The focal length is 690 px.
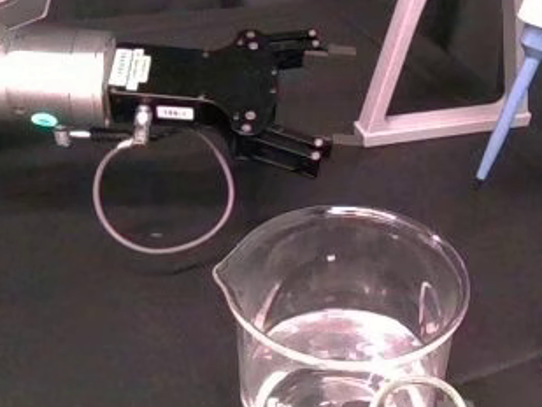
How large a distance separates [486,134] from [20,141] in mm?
393

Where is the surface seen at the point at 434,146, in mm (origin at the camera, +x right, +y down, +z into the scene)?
(140, -49, 580)

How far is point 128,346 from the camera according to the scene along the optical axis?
0.40 metres

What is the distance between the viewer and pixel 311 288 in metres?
0.31

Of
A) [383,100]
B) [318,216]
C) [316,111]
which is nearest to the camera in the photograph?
[318,216]

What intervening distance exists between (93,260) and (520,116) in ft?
1.27

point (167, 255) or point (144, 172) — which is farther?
point (144, 172)

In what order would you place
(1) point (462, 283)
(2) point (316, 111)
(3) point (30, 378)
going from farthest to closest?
(2) point (316, 111) → (3) point (30, 378) → (1) point (462, 283)

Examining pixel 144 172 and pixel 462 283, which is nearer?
pixel 462 283

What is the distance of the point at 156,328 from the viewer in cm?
40.9

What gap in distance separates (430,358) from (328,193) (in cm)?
29.4

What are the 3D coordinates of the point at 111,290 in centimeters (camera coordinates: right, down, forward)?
(-9.6, 5.3, 43.7)

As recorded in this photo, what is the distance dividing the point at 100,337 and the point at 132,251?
0.08 m

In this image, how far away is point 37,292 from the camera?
17.17 inches

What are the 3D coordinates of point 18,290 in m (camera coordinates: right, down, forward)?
(-0.151, 0.053, 0.438)

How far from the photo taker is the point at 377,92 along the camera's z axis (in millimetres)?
558

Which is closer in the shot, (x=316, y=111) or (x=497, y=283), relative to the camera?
(x=497, y=283)

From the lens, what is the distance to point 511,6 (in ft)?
1.78

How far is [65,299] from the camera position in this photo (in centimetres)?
43.1

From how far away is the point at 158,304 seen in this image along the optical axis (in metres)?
0.43

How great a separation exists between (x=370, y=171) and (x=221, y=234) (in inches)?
5.54

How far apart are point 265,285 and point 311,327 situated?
0.102ft

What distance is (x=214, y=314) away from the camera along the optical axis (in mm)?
417
